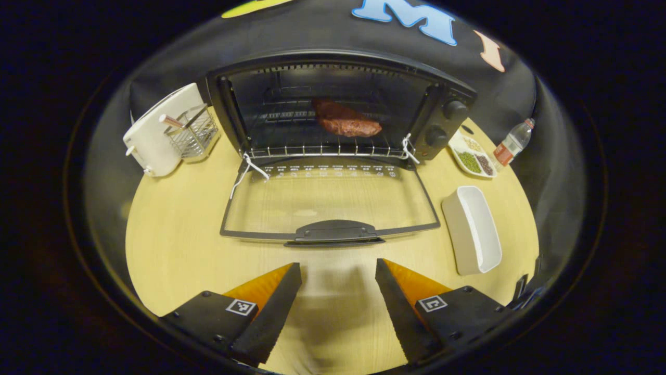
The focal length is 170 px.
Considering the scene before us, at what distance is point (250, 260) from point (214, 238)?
71mm

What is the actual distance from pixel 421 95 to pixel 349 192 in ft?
0.637

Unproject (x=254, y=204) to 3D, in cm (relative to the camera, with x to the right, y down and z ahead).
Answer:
(-11.4, 2.2, 22.3)

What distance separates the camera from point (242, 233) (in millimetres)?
164

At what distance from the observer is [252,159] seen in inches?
8.84

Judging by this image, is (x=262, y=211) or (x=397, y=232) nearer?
(x=397, y=232)

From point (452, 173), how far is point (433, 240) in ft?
0.579

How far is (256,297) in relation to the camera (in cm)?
7.7

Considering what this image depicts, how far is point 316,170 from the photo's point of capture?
263 mm

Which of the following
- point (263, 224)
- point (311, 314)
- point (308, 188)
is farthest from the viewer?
point (308, 188)

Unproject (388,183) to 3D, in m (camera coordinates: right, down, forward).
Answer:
(0.089, -0.014, 0.256)

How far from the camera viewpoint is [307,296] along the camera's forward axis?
160mm

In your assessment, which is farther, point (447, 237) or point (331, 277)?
point (447, 237)

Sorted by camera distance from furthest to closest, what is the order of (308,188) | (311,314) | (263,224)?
1. (308,188)
2. (263,224)
3. (311,314)

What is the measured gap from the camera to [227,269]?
0.542 ft

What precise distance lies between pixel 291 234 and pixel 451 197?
24.5 cm

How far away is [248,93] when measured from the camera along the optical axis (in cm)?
16.5

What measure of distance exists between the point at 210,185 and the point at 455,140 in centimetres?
54.8

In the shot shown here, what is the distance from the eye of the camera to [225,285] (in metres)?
0.152

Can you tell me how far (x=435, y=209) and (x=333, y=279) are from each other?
20.1 centimetres

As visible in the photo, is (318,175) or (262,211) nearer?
(262,211)

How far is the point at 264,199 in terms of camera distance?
22.8 centimetres

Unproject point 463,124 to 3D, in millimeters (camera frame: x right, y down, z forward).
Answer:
(472, -275, 415)
